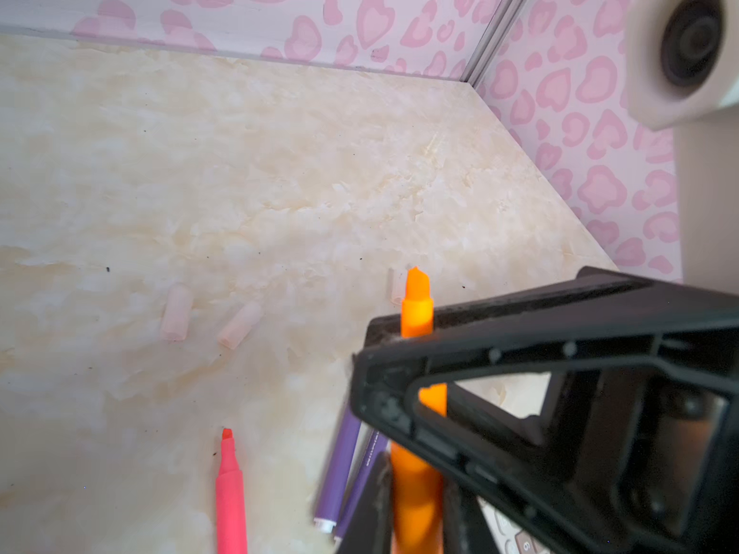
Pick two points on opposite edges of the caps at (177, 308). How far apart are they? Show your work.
True span ≈ 4.2 cm
Endpoints: (171, 341), (183, 285)
Span in the image = √((183 - 171)² + (341 - 285)²) = 57 px
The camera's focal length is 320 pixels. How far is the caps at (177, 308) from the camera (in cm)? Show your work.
Depth = focal length · true span / span in the image = 320 · 4.2 / 57 = 23.6 cm
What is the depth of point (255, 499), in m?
0.211
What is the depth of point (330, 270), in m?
0.322
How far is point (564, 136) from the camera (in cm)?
66.7
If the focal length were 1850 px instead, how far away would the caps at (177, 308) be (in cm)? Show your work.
Depth = focal length · true span / span in the image = 1850 · 4.2 / 57 = 136.3 cm
